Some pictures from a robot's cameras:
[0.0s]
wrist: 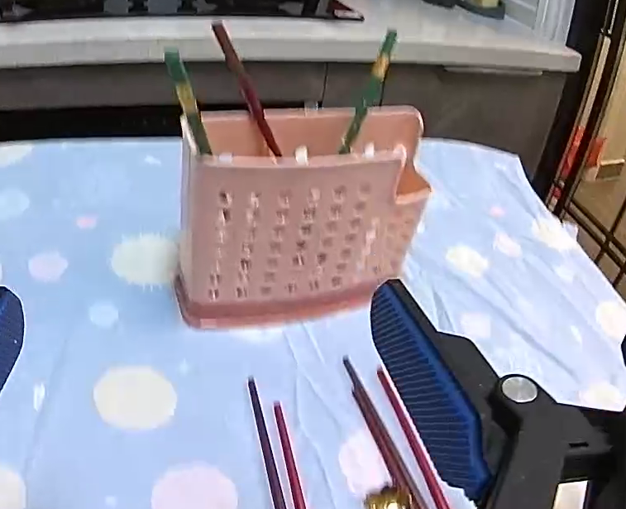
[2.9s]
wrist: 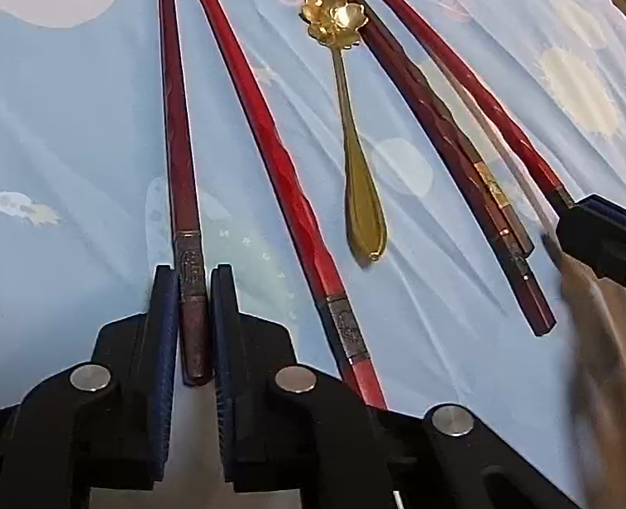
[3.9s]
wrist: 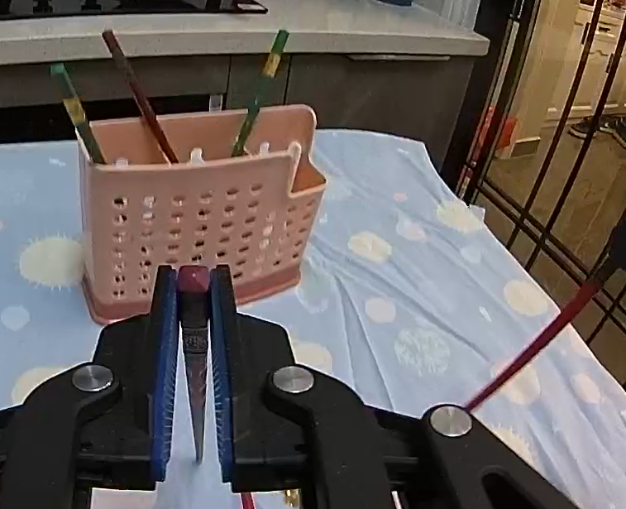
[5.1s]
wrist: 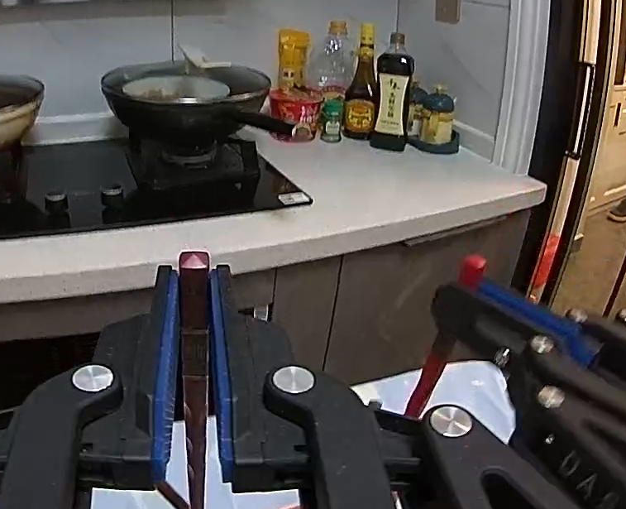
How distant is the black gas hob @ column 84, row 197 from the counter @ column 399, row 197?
approx. 0.560 metres
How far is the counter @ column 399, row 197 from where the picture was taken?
approx. 0.933 metres
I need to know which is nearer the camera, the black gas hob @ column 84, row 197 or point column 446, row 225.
the black gas hob @ column 84, row 197
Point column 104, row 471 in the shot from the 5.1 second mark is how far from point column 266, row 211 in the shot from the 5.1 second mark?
approx. 0.780 metres
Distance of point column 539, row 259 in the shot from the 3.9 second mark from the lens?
approx. 1.157 metres
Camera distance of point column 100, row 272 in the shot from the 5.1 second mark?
approx. 0.635 metres
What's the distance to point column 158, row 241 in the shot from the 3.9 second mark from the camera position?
approx. 0.332 metres
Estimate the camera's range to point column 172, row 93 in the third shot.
approx. 0.805 metres
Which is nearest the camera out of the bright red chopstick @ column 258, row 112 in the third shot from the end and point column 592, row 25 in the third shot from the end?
the bright red chopstick @ column 258, row 112 in the third shot from the end
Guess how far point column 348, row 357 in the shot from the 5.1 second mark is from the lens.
approx. 0.984 metres
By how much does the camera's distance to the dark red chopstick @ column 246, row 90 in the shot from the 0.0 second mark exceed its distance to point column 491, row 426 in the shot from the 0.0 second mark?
approx. 0.243 metres
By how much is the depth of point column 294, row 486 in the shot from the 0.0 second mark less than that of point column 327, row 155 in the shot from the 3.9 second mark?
0.334 metres
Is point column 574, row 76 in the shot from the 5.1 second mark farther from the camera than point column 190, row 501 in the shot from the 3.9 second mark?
yep
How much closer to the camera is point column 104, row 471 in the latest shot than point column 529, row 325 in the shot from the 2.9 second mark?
0.100 metres
